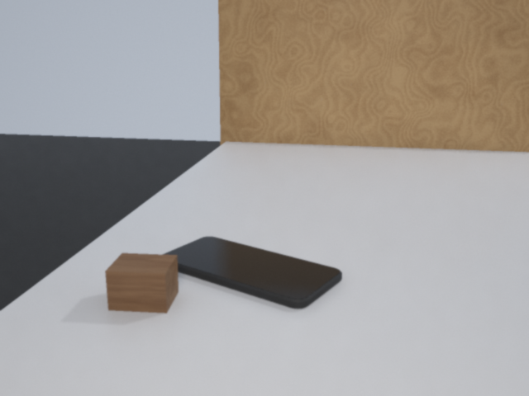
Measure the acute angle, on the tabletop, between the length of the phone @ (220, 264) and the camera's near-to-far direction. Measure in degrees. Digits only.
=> 56
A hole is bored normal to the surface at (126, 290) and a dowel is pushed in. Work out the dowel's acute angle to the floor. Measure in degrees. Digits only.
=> 0
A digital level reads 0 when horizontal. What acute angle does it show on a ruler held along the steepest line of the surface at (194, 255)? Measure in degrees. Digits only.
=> 0
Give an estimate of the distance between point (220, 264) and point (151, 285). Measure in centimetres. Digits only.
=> 8.6
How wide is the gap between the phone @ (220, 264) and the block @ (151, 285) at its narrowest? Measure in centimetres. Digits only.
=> 2.7
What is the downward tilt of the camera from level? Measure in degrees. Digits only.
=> 16
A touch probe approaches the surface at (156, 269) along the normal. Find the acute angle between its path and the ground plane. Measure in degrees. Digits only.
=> 89
